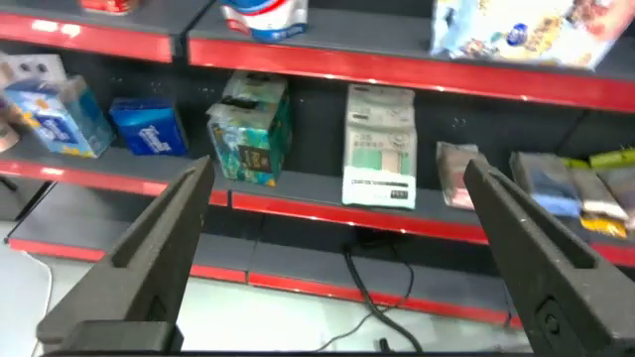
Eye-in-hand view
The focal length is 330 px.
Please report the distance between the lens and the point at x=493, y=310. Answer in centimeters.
104.1 cm
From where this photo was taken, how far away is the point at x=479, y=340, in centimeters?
107.4 cm
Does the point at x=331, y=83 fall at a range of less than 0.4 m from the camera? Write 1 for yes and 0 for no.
0
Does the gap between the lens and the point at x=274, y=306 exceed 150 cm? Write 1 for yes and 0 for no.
0
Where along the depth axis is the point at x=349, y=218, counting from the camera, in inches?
31.5 in
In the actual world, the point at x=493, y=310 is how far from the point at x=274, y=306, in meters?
0.719 m
